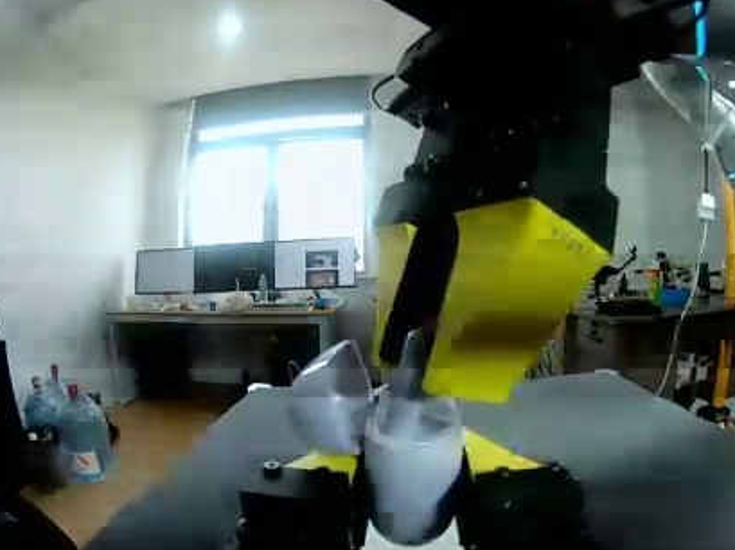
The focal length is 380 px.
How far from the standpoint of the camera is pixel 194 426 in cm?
208.5

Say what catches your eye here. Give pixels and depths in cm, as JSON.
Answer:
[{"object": "white earbud case", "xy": [410, 471], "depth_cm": 7.2}]

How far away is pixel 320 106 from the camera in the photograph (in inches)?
111.49

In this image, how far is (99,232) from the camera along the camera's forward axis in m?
2.27

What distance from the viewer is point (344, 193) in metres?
2.92

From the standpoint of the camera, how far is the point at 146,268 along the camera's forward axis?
7.863ft

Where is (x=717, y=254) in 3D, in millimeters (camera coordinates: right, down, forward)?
(3010, -226, 2227)

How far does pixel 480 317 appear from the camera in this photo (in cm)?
6.4

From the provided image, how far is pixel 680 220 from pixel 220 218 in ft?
13.03

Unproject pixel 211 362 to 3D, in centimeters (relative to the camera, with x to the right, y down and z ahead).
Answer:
(-131.7, 70.5, 291.1)

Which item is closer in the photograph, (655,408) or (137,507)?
(137,507)

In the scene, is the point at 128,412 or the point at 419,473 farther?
the point at 128,412

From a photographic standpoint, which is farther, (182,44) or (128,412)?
(128,412)

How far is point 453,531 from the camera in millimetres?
237

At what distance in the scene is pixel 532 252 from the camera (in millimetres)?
58

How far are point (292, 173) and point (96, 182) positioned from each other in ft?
5.22

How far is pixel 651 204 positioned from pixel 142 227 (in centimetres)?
426.3

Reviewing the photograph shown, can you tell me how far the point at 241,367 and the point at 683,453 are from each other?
3.00m
